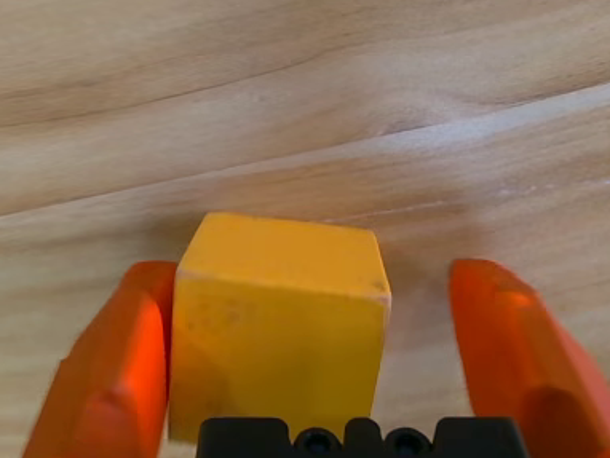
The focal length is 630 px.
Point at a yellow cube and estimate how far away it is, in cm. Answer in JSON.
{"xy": [281, 302], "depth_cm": 11.5}
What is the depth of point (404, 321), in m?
0.159
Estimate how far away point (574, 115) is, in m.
0.138
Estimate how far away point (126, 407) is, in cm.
10.0
